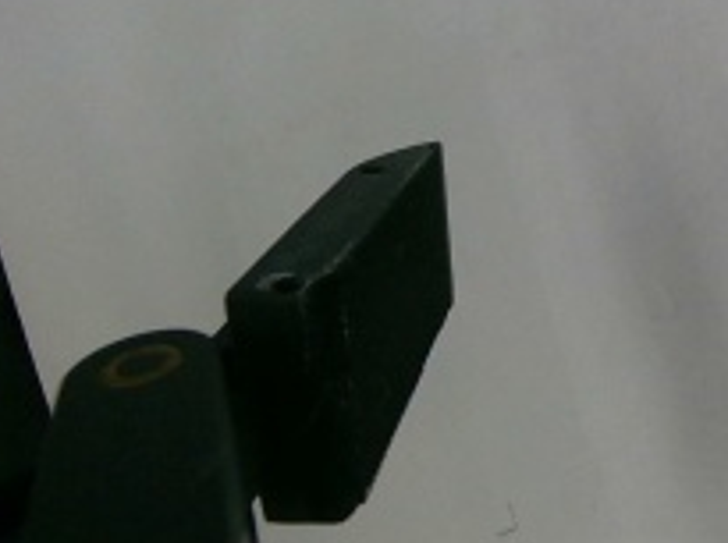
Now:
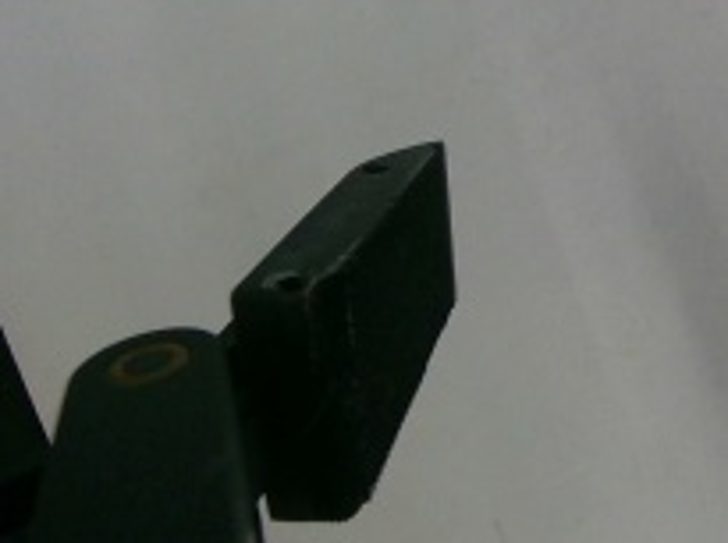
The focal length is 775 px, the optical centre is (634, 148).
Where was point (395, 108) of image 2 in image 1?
[433, 77]
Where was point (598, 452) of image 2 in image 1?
[617, 435]
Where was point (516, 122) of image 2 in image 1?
[554, 98]
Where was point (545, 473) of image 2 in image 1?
[561, 455]
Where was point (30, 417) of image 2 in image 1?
[24, 375]
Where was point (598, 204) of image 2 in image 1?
[631, 183]
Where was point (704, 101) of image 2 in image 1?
out of view
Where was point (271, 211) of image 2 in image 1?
[298, 174]
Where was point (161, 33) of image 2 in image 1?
out of view
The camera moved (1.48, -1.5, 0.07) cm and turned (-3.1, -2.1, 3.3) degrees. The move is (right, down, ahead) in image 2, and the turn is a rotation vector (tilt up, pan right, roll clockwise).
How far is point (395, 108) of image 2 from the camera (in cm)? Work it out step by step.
Match in image 1: (433, 77)
Lens distortion: small
Without the rotation = (433, 77) rotated by (3.1, 2.1, -3.3) degrees = (457, 46)
Parallax in x = 457 - 395 = 62 px
Pixels from centre = 457 - 634 = -177 px
Depth = (focal length * move right - pixels from centre * move ahead) / parallax = (775 * 1.48 - (-177) * 0.07) / 62 = (1147 - (-12.39)) / 62 = 1159.39 / 62 = 18.7 cm
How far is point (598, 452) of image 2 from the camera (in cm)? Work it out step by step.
Match in image 1: (617, 435)
Lens distortion: small
Without the rotation = (617, 435) rotated by (3.1, 2.1, -3.3) degrees = (661, 388)
Parallax in y = 388 - 452 = -64 px
Pixels from centre = 388 - 148 = 240 px
Depth = (focal length * move down - pixels from centre * move ahead) / parallax = (775 * (-1.5) - 240 * 0.07) / (-64) = (-1162.5 - 16.8) / (-64) = -1179.3 / (-64) = 18.4 cm
